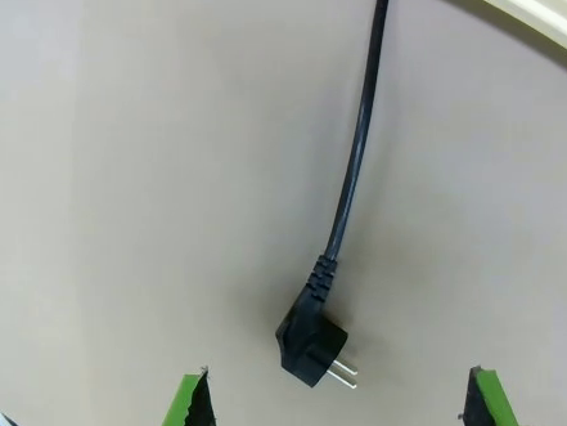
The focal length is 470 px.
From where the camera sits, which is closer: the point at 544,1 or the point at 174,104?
the point at 544,1

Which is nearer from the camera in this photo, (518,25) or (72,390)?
(518,25)

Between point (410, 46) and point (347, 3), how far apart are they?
0.138 feet

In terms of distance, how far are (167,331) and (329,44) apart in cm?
19.6

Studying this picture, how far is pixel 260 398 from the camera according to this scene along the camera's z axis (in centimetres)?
27.5

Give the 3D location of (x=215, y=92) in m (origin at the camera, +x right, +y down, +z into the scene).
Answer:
(-0.039, -0.069, 0.257)

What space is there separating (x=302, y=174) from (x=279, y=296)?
71mm

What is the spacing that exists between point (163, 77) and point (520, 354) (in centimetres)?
26.7

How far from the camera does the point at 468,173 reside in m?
0.236

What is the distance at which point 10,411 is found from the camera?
32.1 centimetres

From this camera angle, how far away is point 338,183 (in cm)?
25.0

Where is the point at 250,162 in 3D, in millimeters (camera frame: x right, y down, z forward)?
(-19, -28, 258)

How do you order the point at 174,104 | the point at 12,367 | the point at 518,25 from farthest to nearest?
1. the point at 12,367
2. the point at 174,104
3. the point at 518,25

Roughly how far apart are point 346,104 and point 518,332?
0.163 meters

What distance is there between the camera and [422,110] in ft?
0.778

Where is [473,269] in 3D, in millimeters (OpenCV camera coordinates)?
(105, 30, 241)

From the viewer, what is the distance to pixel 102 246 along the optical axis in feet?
0.927

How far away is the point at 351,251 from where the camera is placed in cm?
25.3

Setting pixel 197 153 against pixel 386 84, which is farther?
pixel 197 153

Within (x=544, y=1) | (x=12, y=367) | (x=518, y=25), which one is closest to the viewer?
(x=544, y=1)

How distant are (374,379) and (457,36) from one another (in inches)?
7.93

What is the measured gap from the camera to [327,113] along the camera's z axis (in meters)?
0.247

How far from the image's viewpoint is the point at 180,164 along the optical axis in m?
0.266
